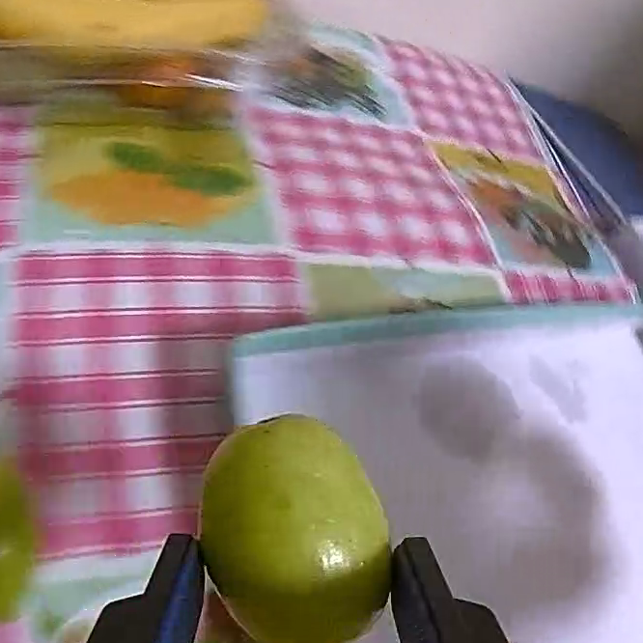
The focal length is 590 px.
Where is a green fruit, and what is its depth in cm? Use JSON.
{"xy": [293, 522], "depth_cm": 10.5}
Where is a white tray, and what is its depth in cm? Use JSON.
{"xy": [534, 439], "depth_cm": 26.8}
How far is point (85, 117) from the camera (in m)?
0.270
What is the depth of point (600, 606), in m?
0.240
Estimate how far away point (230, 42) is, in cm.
25.9
